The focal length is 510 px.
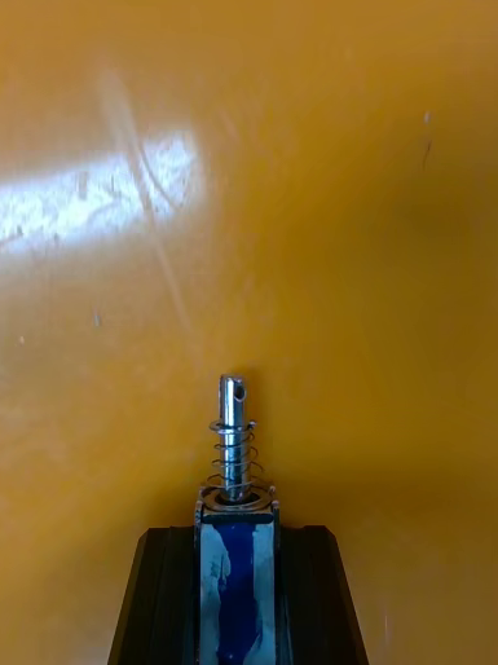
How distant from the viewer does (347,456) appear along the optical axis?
4.08 inches

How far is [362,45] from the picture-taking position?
0.089 meters

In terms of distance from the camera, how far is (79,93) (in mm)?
92

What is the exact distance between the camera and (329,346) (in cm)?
9.9

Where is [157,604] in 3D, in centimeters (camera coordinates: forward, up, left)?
(8.2, -4.3, 1.5)

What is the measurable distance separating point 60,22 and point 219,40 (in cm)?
3.0

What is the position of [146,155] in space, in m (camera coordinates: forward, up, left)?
(0.094, 0.033, 0.019)

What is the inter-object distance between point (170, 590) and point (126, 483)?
0.027 metres

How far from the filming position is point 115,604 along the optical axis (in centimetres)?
11.1

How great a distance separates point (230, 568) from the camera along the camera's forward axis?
93 mm

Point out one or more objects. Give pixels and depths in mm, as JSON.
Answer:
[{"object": "spring", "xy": [234, 456], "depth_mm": 100}]

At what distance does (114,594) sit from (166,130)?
97mm

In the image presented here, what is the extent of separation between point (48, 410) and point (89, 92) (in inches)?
2.49

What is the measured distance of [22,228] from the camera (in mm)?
97

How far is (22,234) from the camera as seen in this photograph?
0.319 ft
